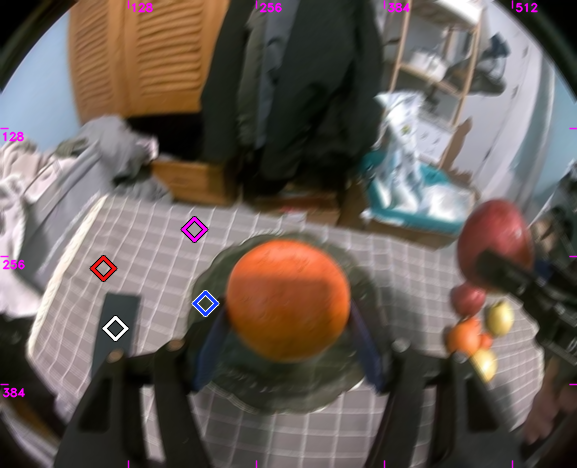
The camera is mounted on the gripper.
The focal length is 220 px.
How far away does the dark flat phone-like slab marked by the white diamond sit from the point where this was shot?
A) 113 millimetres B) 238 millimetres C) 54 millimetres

B

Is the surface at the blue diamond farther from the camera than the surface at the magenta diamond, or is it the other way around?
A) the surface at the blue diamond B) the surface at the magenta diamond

B

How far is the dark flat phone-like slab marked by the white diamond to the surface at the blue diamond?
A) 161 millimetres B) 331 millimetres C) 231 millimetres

A

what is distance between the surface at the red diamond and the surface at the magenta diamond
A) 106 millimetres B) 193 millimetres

B

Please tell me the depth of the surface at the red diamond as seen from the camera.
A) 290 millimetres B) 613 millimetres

A

